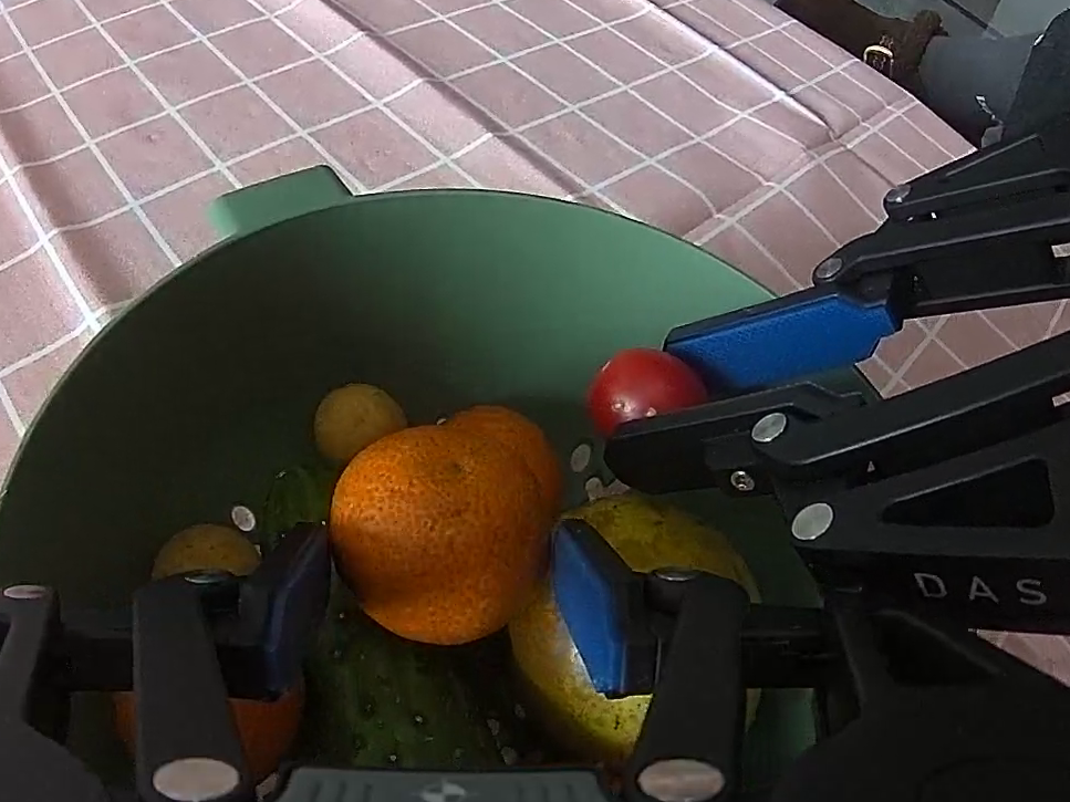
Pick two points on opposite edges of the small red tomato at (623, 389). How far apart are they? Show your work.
True size ≈ 2.5 cm
Edge pixels: (587, 402), (691, 367)
Size in pixels = √((691 − 587)² + (402 − 367)²) = 110 px
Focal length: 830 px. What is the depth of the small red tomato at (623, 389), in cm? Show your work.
Distance = focal length × true size / size in pixels = 830 × 2.5 / 110 = 18.9 cm
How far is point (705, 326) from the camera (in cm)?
17.9
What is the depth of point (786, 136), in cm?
36.5
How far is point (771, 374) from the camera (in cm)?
17.3
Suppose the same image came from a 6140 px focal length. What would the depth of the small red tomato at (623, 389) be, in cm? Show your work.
Distance = focal length × true size / size in pixels = 6140 × 2.5 / 110 = 139.5 cm
